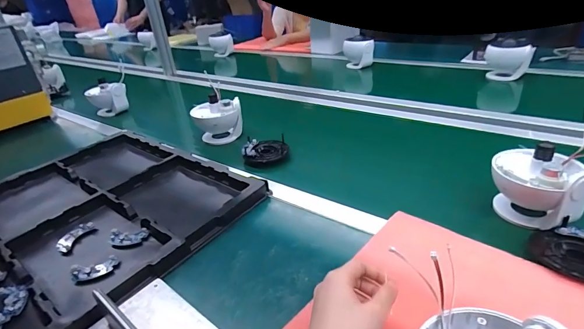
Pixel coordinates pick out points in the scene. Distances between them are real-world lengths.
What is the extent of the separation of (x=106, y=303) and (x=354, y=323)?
26.6cm

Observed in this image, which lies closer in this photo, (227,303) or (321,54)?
(227,303)

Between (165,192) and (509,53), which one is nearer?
(165,192)

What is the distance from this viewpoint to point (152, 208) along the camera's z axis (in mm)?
605

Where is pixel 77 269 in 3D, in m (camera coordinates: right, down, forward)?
(-0.302, 0.148, 0.480)

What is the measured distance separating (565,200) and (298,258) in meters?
0.361

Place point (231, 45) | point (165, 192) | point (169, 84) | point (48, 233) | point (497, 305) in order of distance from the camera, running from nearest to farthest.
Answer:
point (497, 305) → point (48, 233) → point (165, 192) → point (169, 84) → point (231, 45)

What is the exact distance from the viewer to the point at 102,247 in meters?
0.551

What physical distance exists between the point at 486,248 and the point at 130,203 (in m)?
0.574

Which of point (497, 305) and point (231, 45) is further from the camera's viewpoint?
point (231, 45)

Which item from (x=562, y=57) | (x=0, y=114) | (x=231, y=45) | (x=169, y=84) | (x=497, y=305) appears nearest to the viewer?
(x=497, y=305)

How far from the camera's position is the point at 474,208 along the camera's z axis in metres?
0.644

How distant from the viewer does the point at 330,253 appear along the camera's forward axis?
0.483 metres

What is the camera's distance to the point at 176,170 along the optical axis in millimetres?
728

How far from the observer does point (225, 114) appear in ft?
2.649

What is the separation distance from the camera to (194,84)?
1555 millimetres

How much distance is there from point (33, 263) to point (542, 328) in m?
0.636

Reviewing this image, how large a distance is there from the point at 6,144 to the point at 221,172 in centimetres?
68.6

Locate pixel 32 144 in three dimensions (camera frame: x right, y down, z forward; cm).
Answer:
(-69.8, -5.3, 91.8)

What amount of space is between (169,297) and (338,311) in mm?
240

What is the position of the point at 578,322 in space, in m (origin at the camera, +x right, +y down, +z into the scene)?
(0.308, 0.170, 0.366)

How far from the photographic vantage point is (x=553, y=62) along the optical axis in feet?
3.830

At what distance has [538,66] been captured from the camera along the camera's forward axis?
1.174m
